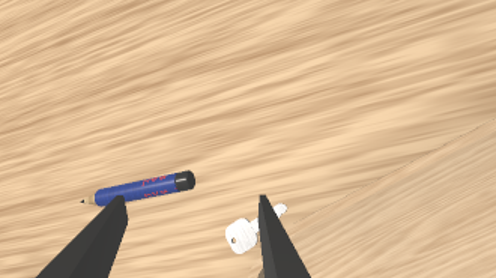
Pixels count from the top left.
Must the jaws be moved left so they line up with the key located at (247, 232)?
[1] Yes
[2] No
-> [2] No
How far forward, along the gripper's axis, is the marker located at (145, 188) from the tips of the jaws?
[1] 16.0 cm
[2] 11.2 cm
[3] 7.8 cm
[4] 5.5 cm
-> [3] 7.8 cm
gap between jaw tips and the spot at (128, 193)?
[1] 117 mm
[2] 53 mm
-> [1] 117 mm
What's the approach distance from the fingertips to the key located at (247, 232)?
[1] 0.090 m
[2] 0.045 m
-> [2] 0.045 m
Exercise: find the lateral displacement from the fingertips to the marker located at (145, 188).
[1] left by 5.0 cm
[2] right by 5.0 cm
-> [1] left by 5.0 cm
